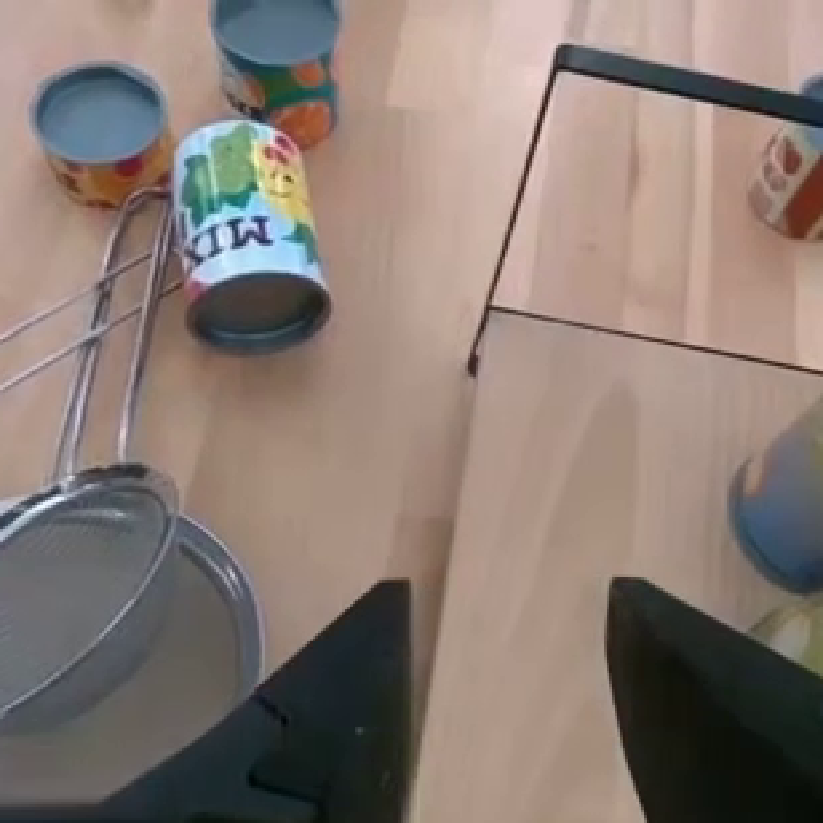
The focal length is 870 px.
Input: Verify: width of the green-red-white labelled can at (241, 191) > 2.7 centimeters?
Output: yes
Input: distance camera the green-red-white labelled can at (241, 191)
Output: roughly 372 millimeters
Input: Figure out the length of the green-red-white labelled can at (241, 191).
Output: roughly 103 millimeters
